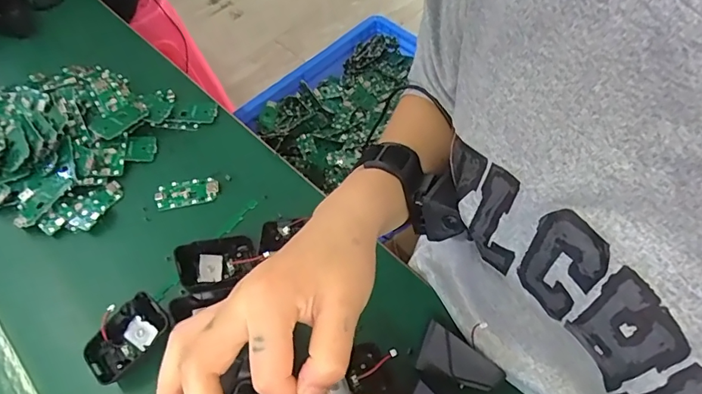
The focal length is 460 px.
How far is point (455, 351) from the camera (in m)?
0.348
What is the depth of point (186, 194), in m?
0.480
